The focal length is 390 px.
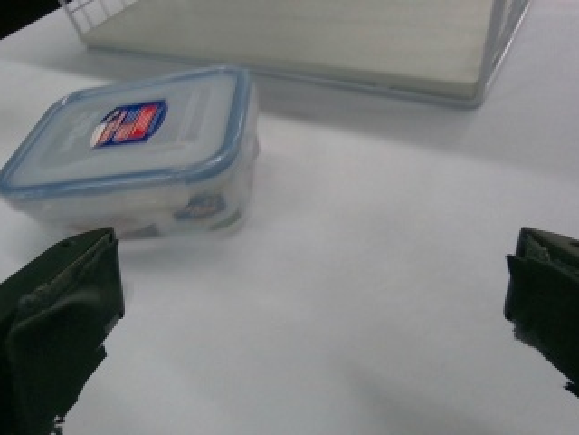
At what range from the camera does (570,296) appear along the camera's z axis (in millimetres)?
73

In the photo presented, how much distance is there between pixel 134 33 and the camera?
37.5 centimetres

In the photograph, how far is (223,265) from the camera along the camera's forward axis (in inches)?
7.62

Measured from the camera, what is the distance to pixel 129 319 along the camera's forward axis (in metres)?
0.182

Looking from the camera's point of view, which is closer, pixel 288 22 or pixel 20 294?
pixel 20 294

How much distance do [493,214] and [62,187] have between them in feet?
0.648

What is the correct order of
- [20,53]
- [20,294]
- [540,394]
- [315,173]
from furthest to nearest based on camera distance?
[20,53] > [315,173] > [540,394] > [20,294]

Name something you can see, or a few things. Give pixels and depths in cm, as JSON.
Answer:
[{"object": "basket", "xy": [321, 40], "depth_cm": 29.7}, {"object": "box", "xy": [140, 149], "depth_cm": 18.3}]

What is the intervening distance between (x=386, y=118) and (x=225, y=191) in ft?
0.400

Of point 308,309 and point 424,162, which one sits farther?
point 424,162

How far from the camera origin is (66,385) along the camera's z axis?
0.066 m

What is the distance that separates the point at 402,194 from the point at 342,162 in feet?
0.136

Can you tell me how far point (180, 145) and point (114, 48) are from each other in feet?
0.896

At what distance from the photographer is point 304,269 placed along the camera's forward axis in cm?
18.4

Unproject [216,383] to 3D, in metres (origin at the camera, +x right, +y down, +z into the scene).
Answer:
(-0.029, 0.066, 0.156)

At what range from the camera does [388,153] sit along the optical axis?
8.90 inches

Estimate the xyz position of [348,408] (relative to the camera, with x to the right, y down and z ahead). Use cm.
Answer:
(2.1, 6.9, 14.2)

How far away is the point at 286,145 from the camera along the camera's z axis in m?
0.247
